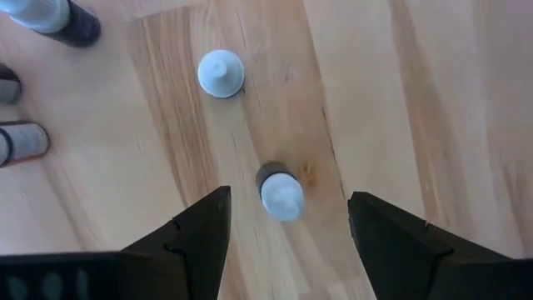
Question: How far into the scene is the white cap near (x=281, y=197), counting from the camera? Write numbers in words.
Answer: Ten centimetres

